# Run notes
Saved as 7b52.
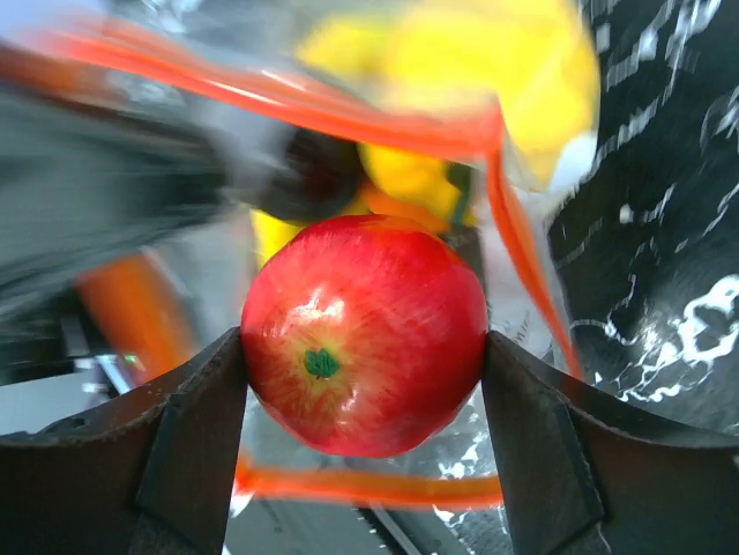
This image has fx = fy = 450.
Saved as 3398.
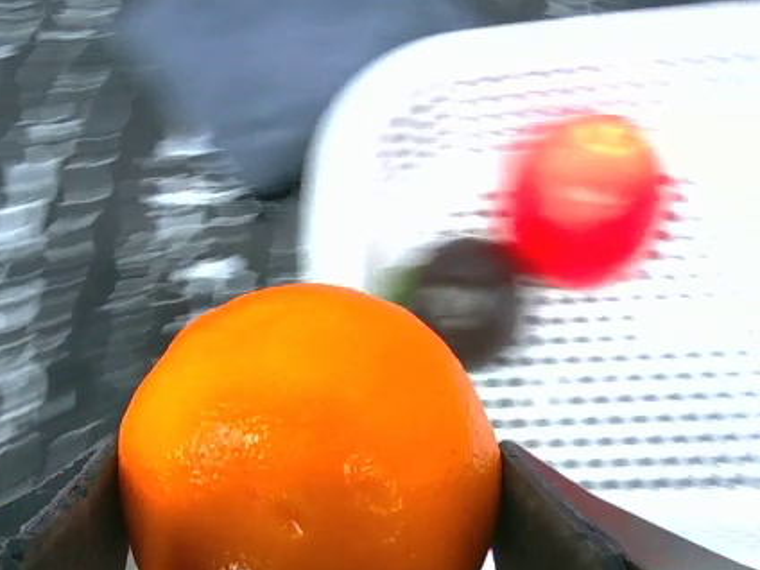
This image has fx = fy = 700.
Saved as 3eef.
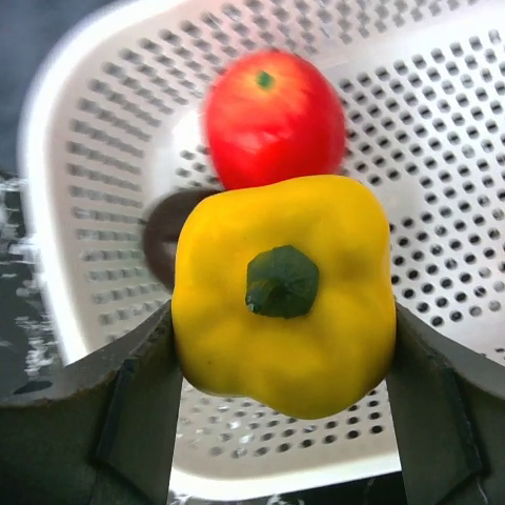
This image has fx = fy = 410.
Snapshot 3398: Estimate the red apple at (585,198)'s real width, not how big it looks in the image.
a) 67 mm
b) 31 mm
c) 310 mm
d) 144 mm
a
